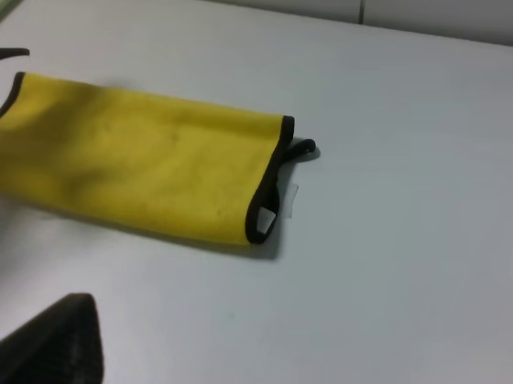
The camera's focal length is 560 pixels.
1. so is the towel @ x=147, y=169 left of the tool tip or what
Yes.
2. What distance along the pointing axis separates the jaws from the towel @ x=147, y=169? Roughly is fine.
15 in.
